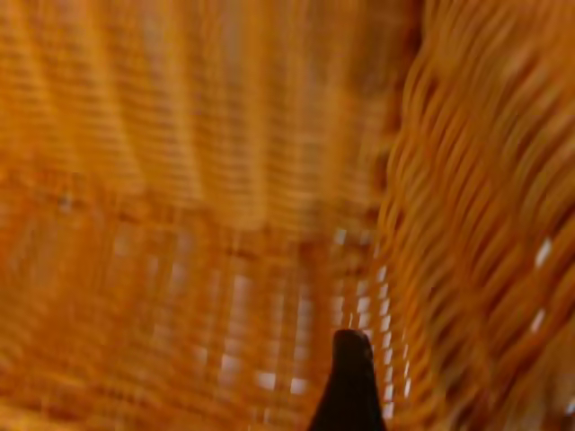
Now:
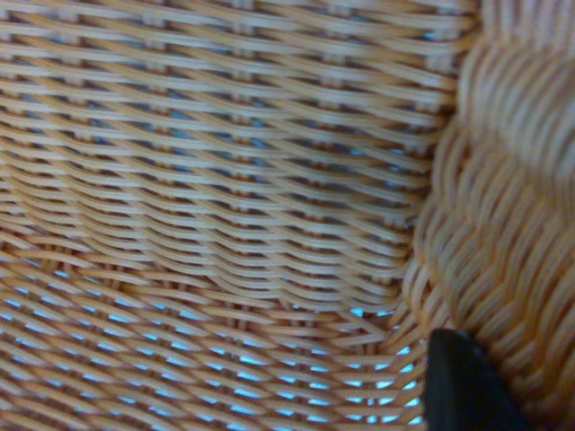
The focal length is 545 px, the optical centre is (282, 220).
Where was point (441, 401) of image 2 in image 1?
on the gripper
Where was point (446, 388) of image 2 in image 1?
on the gripper
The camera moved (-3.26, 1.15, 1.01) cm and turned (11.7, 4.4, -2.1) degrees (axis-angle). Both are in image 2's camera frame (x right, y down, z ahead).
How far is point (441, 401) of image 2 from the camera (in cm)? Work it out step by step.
Match in image 1: it moves with the camera, so can't triangulate
Depth by eye ≈ 10.3 cm
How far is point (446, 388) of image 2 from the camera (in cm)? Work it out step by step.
Match in image 1: it moves with the camera, so can't triangulate
Depth by eye ≈ 10.2 cm
